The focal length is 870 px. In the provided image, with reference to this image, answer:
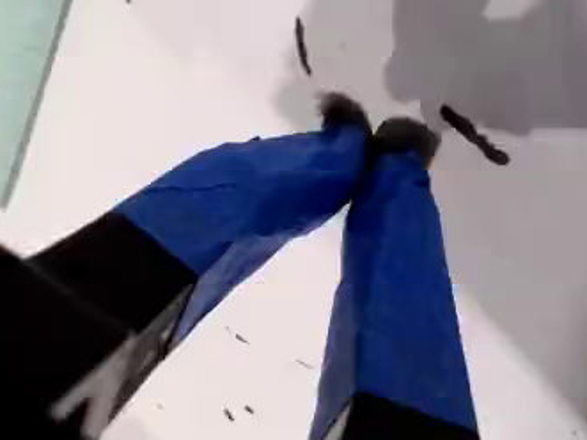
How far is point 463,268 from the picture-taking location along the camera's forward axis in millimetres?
169

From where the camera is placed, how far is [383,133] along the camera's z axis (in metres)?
0.167

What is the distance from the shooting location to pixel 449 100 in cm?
15.5

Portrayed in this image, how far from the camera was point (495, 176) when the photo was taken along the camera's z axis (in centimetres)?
15.6
